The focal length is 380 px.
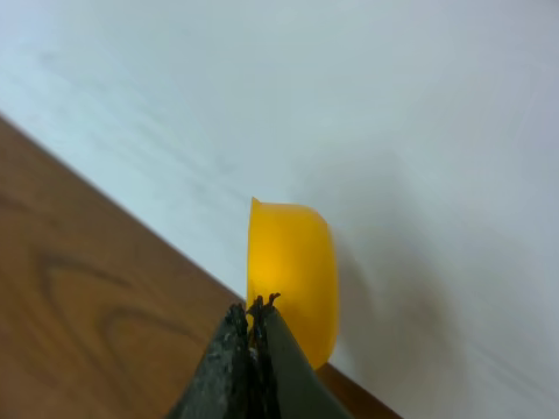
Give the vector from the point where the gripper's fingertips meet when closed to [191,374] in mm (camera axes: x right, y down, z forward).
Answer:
(-75, 125, 263)

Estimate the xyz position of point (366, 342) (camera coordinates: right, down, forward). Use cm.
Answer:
(8.0, 12.4, 36.1)

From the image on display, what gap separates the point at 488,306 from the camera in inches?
10.88

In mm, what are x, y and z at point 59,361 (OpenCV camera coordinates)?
(-200, 139, 324)

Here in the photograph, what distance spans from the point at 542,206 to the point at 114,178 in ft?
1.276

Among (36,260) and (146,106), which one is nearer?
(146,106)

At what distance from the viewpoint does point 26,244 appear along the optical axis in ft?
1.233

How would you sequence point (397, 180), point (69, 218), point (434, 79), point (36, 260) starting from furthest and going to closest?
1. point (69, 218)
2. point (36, 260)
3. point (397, 180)
4. point (434, 79)

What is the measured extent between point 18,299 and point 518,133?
0.420 metres

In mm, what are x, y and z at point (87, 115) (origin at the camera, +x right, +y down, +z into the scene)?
(-201, -99, 377)

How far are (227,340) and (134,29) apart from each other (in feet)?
0.958

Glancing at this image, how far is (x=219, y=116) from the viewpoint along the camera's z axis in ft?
0.977

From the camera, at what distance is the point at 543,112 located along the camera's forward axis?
0.654ft

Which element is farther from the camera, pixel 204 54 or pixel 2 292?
pixel 2 292

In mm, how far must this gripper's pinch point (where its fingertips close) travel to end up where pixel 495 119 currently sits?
188

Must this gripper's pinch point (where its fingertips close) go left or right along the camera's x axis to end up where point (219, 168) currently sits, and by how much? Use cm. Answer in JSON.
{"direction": "left", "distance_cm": 4.3}

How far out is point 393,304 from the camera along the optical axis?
0.318 m

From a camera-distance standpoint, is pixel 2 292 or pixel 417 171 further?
pixel 2 292

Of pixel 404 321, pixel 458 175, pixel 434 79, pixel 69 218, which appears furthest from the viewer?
pixel 69 218

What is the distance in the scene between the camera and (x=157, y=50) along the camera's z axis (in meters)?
0.290

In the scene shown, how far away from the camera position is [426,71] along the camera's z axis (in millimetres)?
212

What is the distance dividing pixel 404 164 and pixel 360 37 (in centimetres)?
8.2

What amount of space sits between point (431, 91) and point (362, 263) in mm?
143

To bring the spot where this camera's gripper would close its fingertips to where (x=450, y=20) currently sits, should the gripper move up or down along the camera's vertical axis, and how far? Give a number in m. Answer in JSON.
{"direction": "up", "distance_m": 0.128}

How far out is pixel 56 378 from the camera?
1.034ft

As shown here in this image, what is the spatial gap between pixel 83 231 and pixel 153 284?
103 mm

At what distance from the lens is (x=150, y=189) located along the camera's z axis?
39.5cm
